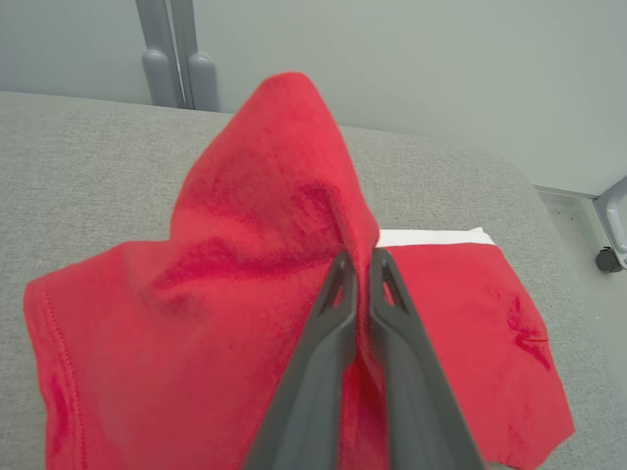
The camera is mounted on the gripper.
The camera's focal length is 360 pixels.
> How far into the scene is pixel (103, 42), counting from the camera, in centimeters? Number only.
55.3
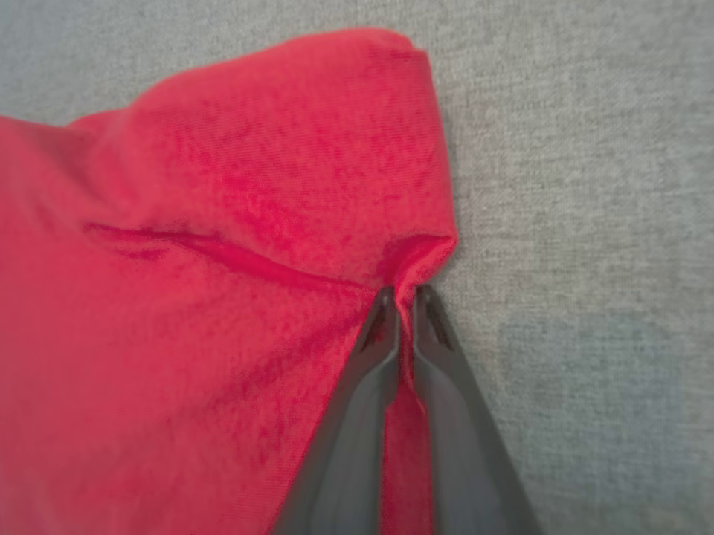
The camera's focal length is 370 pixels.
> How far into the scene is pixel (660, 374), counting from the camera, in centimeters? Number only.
7.5
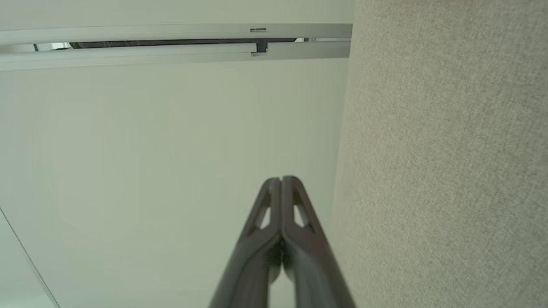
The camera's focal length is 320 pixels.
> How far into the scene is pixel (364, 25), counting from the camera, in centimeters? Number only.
36.5
